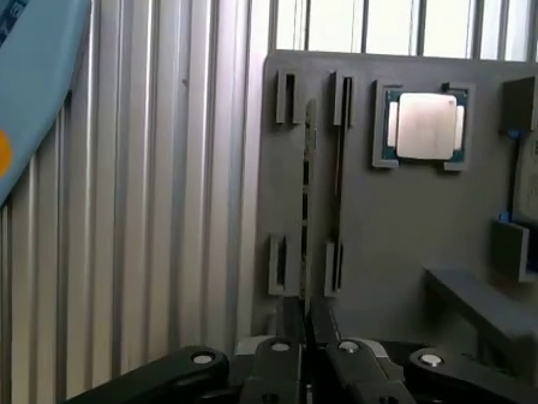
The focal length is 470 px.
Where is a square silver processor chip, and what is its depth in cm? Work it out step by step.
Location: (423, 131)
Endpoints: (388, 126), (462, 126)
Size in the image = 462 - 388 = 74 px
Physical size ~ 4.9 cm
Distance from the camera = focal length * physical size / size in the image = 470 * 4.9 / 74 = 31.1 cm
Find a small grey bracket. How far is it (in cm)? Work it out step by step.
Location: (508, 237)
Endpoints: (503, 221), (519, 281)
Size in the image = sqrt((519 - 503)**2 + (281 - 221)**2) = 62 px
Physical size ~ 4.0 cm
Distance from the camera = focal length * physical size / size in the image = 470 * 4.0 / 62 = 30.3 cm
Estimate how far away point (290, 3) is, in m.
0.320
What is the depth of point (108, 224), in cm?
32.7
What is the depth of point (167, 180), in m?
0.326
